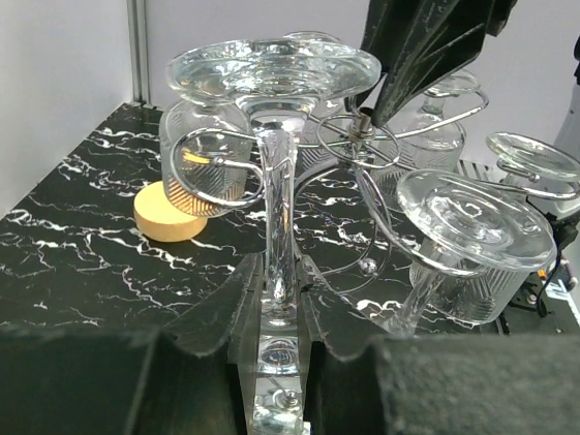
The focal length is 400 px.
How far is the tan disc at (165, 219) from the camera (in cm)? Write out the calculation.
Physical span: about 10.2 cm
Opposite edges: (136, 195), (189, 238)
Apparent span = sqrt((189 - 136)^2 + (238 - 195)^2) = 68 px
Distance = focal length * physical span / apparent span = 400 * 10.2 / 68 = 60.0 cm
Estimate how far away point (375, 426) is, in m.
0.04
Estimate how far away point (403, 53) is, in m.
0.21
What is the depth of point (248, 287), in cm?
10.8
